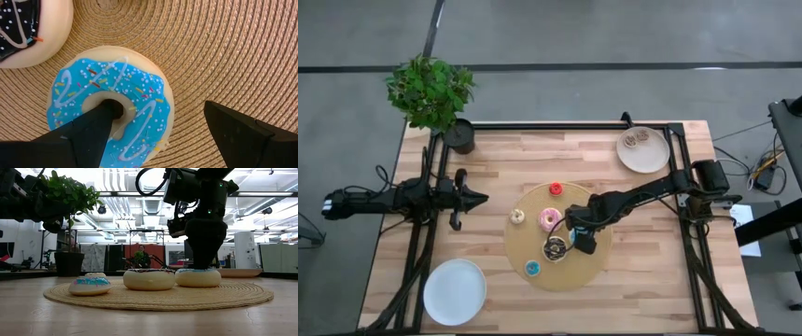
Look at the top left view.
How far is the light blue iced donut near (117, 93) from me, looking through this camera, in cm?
8.5 cm

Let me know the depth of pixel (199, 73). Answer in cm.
11.1 cm

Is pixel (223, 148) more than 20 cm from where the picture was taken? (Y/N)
N

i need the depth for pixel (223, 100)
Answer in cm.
11.4 cm

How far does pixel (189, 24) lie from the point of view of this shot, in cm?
10.6 cm

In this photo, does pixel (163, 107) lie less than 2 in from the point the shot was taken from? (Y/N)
N

